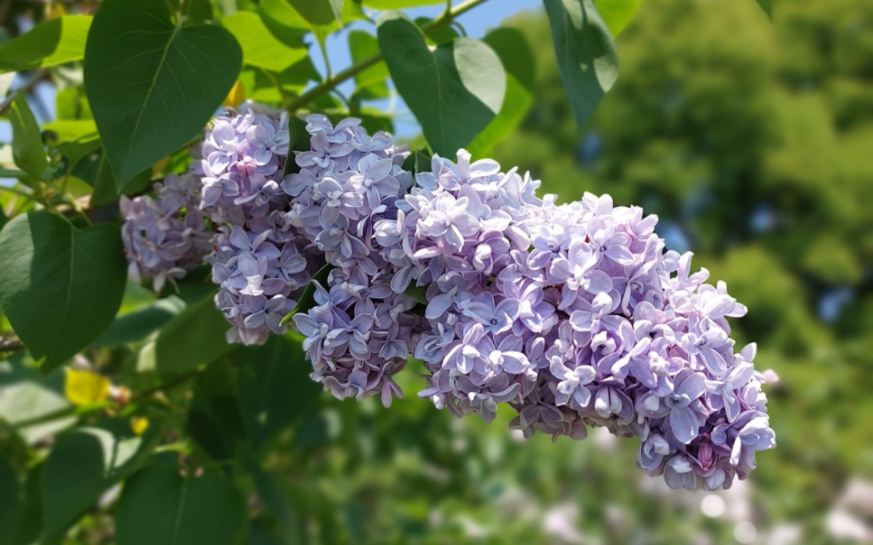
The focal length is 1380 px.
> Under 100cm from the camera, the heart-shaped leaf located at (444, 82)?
Yep
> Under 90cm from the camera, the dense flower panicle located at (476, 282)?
Yep
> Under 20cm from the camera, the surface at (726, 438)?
Nope
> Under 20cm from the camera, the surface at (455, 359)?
Nope
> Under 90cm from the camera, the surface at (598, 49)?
Yep
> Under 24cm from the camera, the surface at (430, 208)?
Nope
